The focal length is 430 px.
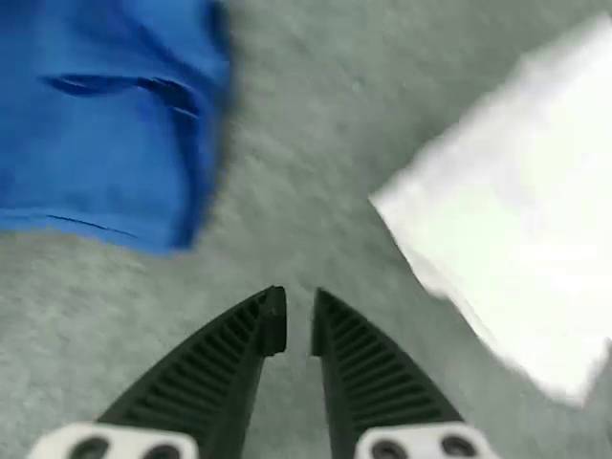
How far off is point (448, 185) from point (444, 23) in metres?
0.10

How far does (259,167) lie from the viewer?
0.25 m

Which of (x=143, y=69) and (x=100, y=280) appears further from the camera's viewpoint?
(x=100, y=280)

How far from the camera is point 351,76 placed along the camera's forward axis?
0.25m

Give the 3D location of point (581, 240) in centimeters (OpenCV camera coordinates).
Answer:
(15.3, 0.6, 24.9)

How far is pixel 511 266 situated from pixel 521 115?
0.08 m

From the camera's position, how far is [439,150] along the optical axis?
248mm

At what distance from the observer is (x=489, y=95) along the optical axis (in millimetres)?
256

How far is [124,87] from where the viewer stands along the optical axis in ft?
0.71

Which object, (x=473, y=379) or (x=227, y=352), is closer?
(x=227, y=352)

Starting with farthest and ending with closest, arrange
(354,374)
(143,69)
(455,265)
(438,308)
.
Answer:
(438,308), (455,265), (143,69), (354,374)

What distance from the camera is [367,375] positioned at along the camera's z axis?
0.10m

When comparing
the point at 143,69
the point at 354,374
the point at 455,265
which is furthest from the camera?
the point at 455,265

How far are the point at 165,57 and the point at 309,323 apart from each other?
0.540ft

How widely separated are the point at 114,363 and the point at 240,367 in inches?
7.42

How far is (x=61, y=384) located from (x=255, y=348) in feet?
0.65

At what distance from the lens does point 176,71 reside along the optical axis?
21.3cm

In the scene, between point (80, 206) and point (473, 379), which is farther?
point (473, 379)

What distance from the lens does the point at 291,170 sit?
0.820ft

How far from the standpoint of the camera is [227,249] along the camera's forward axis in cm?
25.1

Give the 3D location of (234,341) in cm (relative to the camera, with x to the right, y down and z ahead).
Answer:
(-2.0, 2.8, 10.8)

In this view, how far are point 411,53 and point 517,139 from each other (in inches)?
3.04

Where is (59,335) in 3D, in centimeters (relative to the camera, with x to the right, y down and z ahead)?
(-14.5, 6.0, 24.6)
